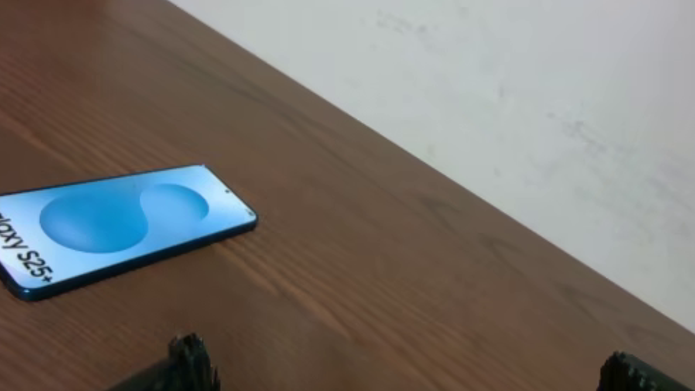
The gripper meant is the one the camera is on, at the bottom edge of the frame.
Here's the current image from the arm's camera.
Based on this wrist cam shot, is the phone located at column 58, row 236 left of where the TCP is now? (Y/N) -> Y.
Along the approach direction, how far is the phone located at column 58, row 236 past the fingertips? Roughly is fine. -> 157 mm.
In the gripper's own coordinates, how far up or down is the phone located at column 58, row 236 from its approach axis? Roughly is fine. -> Down 53 mm.
